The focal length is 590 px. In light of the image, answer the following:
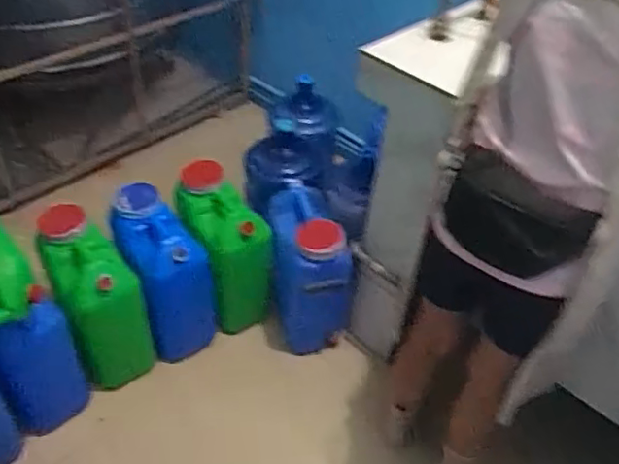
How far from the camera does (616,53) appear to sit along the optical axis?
0.725 meters

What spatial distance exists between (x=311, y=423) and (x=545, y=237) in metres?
0.989

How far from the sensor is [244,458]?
159.0 cm

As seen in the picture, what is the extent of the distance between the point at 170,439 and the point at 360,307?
622 millimetres

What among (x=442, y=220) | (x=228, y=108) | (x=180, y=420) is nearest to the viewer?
(x=442, y=220)

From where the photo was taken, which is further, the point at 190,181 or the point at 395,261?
the point at 190,181

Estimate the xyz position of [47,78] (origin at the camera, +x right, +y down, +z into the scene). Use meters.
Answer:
(-0.999, -0.587, 2.247)

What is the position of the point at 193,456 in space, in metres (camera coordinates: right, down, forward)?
(-0.309, 0.601, 1.575)

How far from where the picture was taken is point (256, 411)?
1645mm

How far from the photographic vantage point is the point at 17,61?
1.951 m

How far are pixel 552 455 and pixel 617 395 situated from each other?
24.9cm

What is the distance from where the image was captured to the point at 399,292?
4.834 feet

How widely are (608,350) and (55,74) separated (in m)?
2.076

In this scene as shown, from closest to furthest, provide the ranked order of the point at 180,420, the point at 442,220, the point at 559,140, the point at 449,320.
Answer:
1. the point at 559,140
2. the point at 442,220
3. the point at 449,320
4. the point at 180,420

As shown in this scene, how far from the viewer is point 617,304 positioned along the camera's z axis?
1.076 meters

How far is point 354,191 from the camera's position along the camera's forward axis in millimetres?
1686

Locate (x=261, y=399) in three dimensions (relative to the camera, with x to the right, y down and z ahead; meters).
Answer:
(-0.134, 0.472, 1.662)

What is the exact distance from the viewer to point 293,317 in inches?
64.44

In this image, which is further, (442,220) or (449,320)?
(449,320)

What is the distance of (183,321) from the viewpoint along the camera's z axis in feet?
5.304

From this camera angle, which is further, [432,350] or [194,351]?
[194,351]

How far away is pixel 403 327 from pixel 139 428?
759 millimetres

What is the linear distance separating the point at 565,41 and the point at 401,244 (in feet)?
2.509
